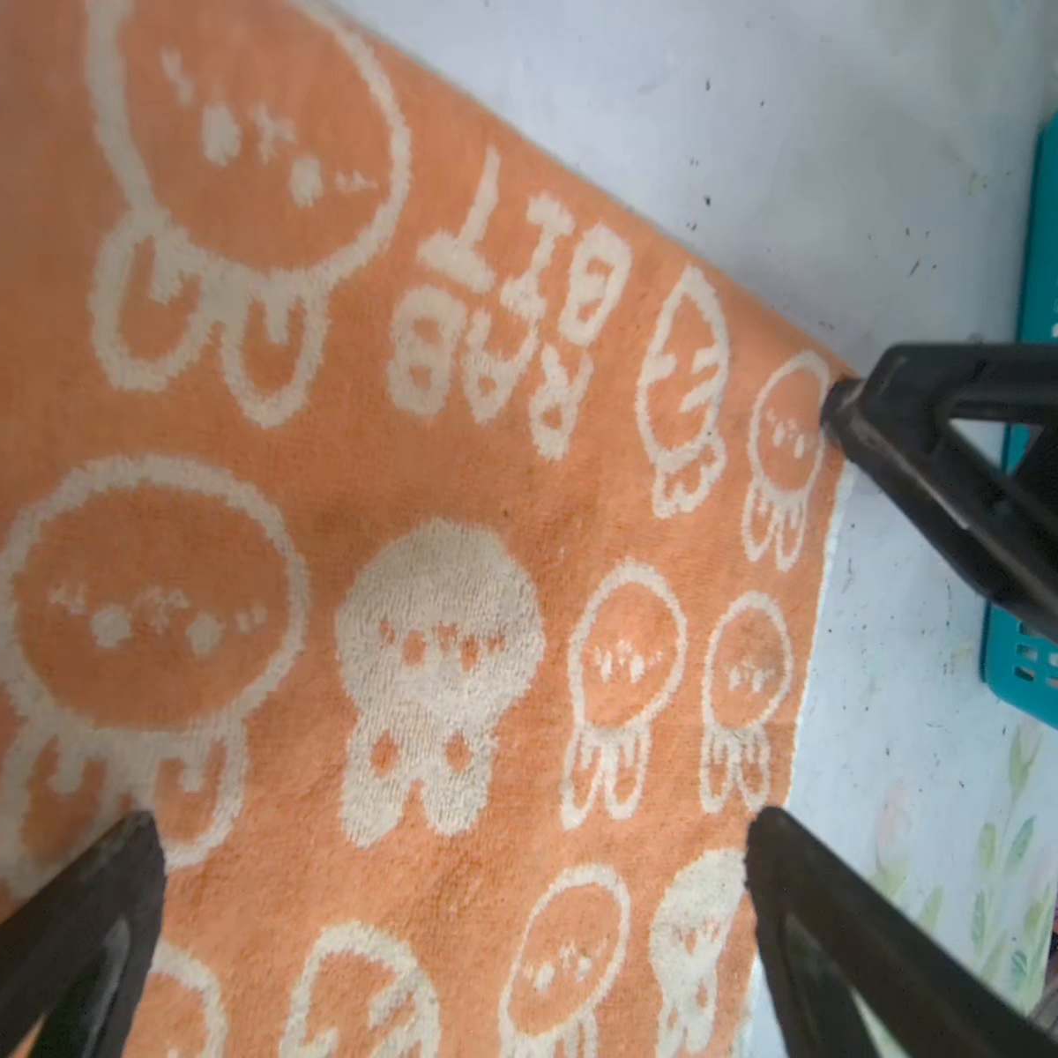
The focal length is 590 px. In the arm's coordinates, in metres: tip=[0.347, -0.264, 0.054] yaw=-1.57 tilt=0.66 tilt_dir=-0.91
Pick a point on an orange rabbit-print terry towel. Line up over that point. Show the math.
Orange rabbit-print terry towel: at (370, 509)
Spot straight below the gripper: (353, 746)
Gap right in the picture ≈ 0.004 m
Gap up in the picture ≈ 0.049 m
Picture right, in the arm's axes = (cos(yaw), sin(yaw)) = (cos(-1.57), sin(-1.57)) = (0.001, -1.000)
Picture up, in the arm's axes = (-sin(yaw), cos(yaw)) = (1.000, 0.001)
Move = gap right * picture right + gap up * picture up = 0.004 * (0.001, -1.000) + 0.049 * (1.000, 0.001) = (0.049, -0.004) m
New position = tip + move = (0.347, -0.264) + (0.049, -0.004) = (0.396, -0.268) m
Distance to move = sqrt(0.049^2 + (-0.004)^2) = 0.049 m
Already lined up (within 0.02 m)? 0.049 >= 0.02, so no
